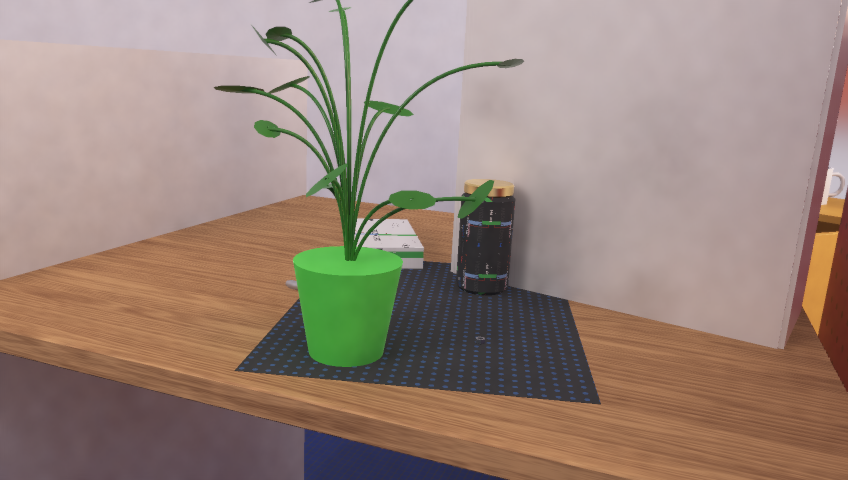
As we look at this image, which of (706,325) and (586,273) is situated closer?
(706,325)

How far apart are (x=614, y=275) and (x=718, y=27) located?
12.57 inches

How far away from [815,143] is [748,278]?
166 millimetres

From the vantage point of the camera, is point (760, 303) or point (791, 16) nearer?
point (791, 16)

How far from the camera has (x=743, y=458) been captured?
21.70 inches

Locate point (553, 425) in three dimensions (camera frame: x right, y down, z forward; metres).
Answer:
(0.112, 0.160, 0.589)

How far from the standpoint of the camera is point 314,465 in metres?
1.91

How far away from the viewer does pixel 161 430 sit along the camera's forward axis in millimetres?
1229

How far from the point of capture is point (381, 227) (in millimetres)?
1147

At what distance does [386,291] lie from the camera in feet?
2.20

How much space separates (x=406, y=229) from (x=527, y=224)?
0.26 m

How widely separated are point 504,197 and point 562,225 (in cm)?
8.8

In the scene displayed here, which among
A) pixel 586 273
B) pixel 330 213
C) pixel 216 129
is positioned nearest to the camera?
pixel 586 273

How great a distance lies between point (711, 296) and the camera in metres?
0.82

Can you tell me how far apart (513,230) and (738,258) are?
29.2 centimetres

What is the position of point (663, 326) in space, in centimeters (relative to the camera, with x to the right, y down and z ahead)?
(29.6, 10.7, 84.4)

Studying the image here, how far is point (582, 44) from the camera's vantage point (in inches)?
33.72

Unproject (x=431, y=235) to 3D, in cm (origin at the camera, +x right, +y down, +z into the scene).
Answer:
(1.4, -0.8, 125.8)

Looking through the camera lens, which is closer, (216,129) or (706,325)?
(706,325)

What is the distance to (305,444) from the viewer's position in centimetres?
200.9

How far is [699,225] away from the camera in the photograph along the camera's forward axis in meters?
0.81

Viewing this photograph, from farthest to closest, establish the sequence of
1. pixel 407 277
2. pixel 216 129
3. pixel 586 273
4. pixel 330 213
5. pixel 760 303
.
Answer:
pixel 330 213 > pixel 216 129 > pixel 407 277 > pixel 586 273 > pixel 760 303

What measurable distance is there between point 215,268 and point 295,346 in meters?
0.32
